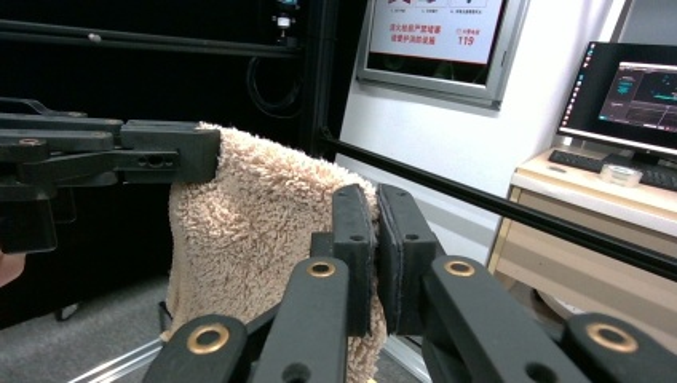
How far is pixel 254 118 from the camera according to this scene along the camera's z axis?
4.561 feet

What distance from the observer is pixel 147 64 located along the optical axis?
3.439ft

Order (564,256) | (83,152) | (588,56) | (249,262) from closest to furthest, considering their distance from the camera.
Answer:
(83,152) → (249,262) → (564,256) → (588,56)

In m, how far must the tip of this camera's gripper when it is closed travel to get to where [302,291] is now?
0.055

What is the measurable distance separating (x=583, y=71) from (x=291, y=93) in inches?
43.62

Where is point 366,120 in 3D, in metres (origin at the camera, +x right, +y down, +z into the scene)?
(0.129, -0.315, 1.518)

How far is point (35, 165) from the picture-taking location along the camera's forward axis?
0.117 meters

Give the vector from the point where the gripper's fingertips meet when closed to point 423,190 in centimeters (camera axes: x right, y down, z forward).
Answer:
(34.4, -1.5, 129.7)

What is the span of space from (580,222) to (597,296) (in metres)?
0.255

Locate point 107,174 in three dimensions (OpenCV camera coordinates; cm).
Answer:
(-9.3, -0.7, 14.0)

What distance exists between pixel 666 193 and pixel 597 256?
0.259 m

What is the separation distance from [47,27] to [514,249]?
58.94 inches

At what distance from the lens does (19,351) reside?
3.872ft

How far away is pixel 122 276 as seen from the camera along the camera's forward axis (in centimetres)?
138.4

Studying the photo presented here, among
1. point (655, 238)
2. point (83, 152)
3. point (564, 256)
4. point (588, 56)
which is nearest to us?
point (83, 152)

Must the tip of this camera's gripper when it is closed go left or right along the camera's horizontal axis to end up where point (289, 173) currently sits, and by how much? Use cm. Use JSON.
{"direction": "left", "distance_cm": 3.0}

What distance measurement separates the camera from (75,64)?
3.023 ft

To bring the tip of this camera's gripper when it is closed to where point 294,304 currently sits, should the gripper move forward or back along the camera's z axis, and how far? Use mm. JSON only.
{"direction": "back", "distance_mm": 55}

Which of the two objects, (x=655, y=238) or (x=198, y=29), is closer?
(x=655, y=238)

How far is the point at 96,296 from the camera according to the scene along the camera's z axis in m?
1.341

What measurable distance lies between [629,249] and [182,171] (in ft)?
3.031

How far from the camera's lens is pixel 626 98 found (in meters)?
1.205

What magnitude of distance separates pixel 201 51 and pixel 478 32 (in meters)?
0.881

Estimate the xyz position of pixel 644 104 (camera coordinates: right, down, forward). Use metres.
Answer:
(1.051, -0.301, 1.177)

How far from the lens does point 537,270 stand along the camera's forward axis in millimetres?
1199

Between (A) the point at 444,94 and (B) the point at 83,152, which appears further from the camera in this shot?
(A) the point at 444,94
